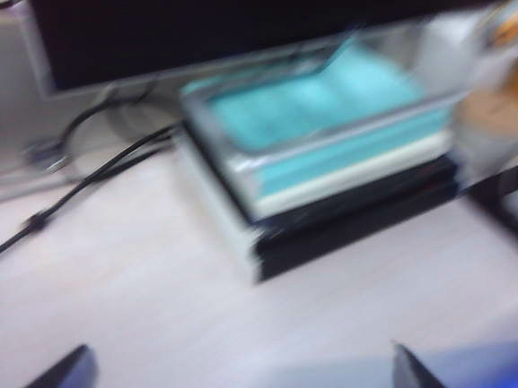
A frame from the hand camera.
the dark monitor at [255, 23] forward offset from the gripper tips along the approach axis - 0.294 m
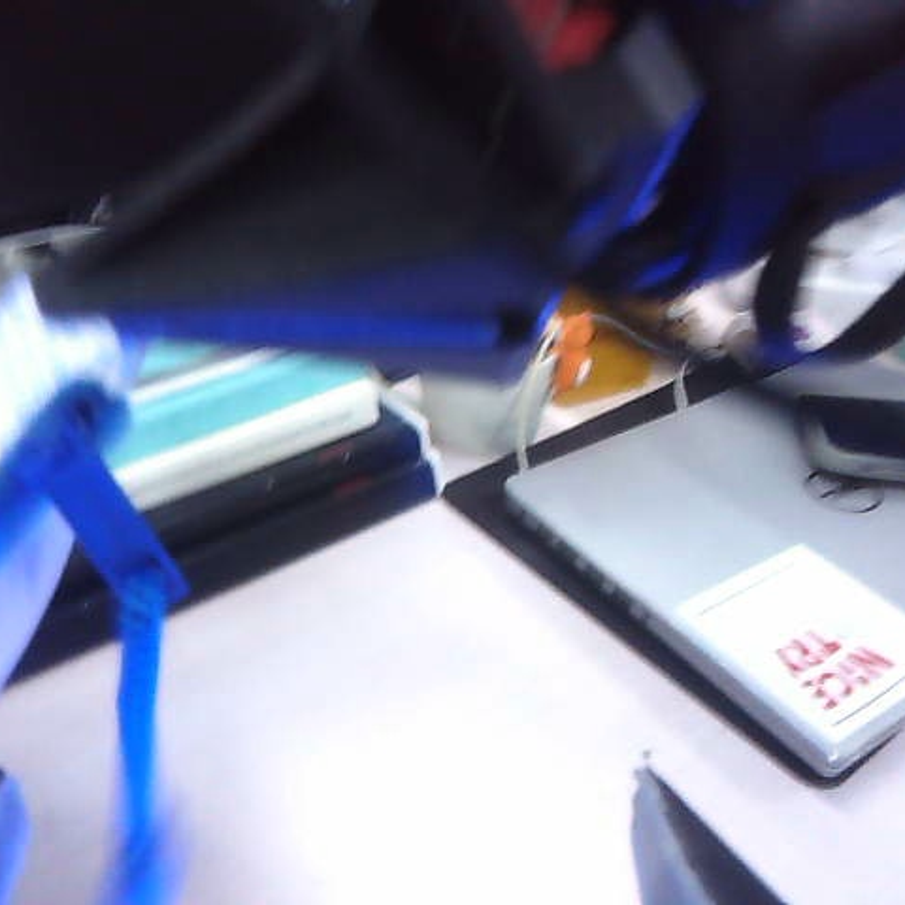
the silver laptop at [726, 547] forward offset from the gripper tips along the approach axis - 0.310 m
